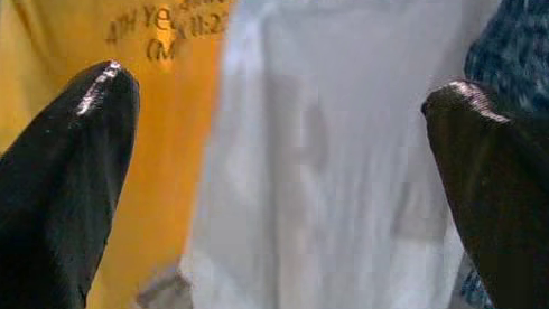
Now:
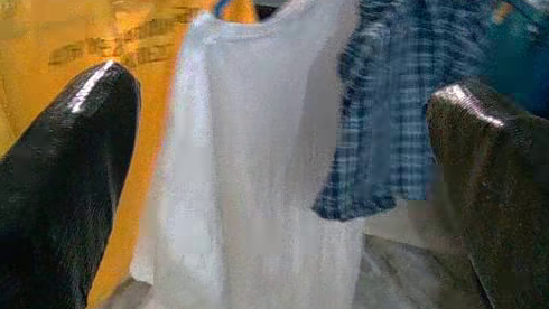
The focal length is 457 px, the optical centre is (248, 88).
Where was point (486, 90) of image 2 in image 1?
on the gripper
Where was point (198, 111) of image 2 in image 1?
[249, 101]
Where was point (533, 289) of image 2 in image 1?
on the gripper
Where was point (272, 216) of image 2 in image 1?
[351, 241]
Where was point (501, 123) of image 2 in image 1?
on the gripper
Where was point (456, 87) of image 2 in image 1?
on the gripper
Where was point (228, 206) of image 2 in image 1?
[288, 224]
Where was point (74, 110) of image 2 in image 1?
on the gripper
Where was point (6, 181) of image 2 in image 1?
on the gripper
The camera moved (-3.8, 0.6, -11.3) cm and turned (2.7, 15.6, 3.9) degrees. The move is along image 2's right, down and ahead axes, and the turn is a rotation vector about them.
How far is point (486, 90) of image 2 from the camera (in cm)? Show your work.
Same point in image 1: it moves with the camera, so can't triangulate
Depth by eye ≈ 9.2 cm
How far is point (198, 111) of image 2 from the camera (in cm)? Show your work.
Same point in image 1: (249, 101)
Lens distortion: small
Without the rotation = (249, 101) rotated by (-2.7, -15.6, -3.9) degrees = (123, 128)
Disparity in x = 123 − 198 = -75 px
Pixels from centre = 123 − 248 = -125 px
Depth = (focal length × move right − pixels from centre × move ahead) ÷ disparity = (457 × (-3.8) − (-125) × (-11.3)) ÷ (-75) = (-1736.6 − 1412.5) ÷ (-75) = -3149.1 ÷ (-75) = 42.0 cm
